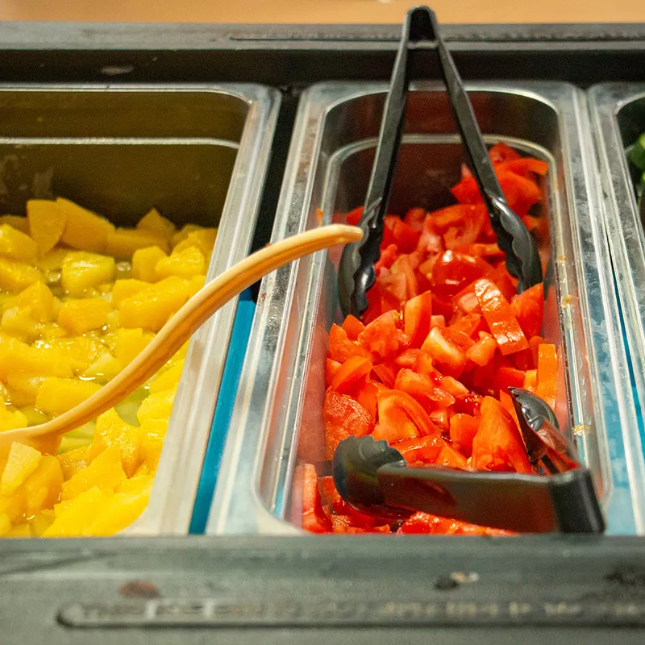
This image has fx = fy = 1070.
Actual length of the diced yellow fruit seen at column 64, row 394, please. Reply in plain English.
Maybe 3.3 cm.

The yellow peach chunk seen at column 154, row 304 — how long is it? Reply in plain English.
4.2 cm.

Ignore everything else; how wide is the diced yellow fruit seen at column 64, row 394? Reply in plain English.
Around 1.7 cm across.

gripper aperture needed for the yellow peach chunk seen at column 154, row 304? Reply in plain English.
Roughly 2.2 cm.

